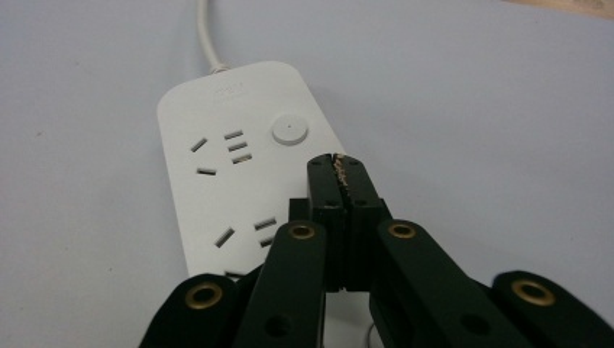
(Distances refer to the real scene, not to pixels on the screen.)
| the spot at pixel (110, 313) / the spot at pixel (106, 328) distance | 0.2 inches |
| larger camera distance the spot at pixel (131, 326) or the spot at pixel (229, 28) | the spot at pixel (229, 28) |
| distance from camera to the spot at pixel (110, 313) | 4.7 inches |
